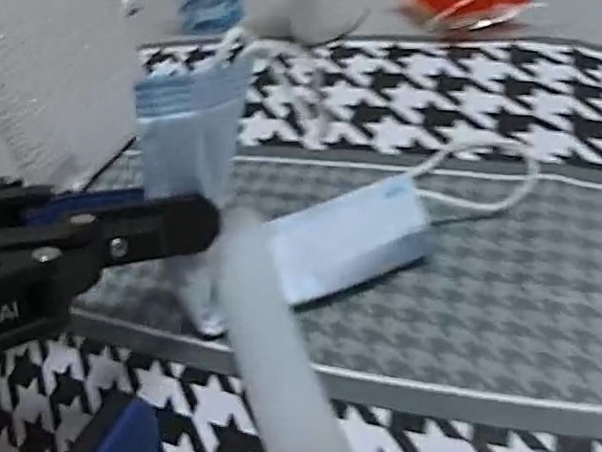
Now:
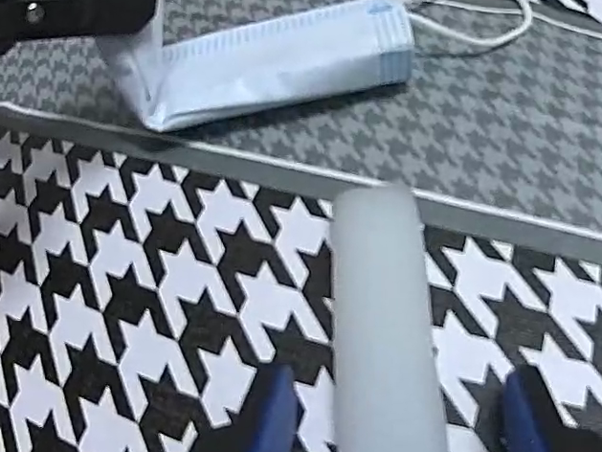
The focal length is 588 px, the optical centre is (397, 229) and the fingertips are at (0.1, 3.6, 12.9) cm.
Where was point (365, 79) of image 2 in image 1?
[388, 265]
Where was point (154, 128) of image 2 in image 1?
[207, 334]
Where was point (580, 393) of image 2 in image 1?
out of view
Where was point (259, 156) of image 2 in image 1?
[311, 365]
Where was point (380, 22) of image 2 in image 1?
[396, 205]
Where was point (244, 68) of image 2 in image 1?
[282, 268]
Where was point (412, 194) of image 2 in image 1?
[457, 394]
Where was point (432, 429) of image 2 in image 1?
out of view
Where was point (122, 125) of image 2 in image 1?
[174, 332]
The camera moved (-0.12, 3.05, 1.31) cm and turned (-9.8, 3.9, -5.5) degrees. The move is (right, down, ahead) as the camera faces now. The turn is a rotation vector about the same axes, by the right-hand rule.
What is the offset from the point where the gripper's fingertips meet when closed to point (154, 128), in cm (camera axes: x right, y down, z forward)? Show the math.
In image 1: (207, 334)
Lens distortion: too large to triangulate
Depth by eye ≈ 16.9 cm
Right of the camera ≈ -7.5 cm
Down from the camera ≈ -3.1 cm
Offset = (right, down, depth) - fingertips = (-7.5, -3.1, 16.9) - (0.1, 3.6, 12.9) = (-7.6, -6.7, 4.0) cm
Between the fingers? no
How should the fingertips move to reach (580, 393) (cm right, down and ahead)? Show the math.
In image 1: out of view, so can't triangulate
Depth by eye ≈ 12.9 cm
Right of the camera ≈ 4.3 cm
Down from the camera ≈ 3.8 cm
Offset = (right, down, depth) - fingertips = (4.3, 3.8, 12.9) - (0.1, 3.6, 12.9) = (4.2, 0.2, 0.0) cm
Between the fingers? maybe
